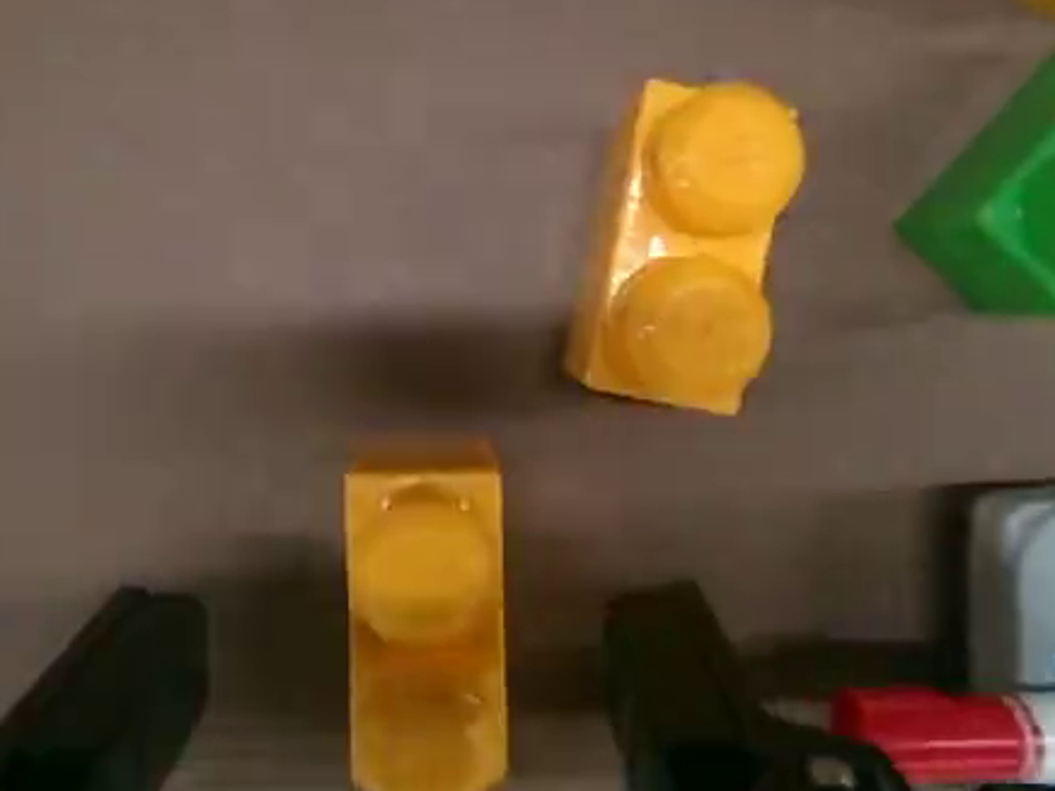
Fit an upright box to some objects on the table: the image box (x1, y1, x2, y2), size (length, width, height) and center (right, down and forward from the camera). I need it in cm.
1. yellow toy brick: [566, 80, 803, 414], [6.0, 3.1, 5.5], [2.9, -3.0, 19.3] cm

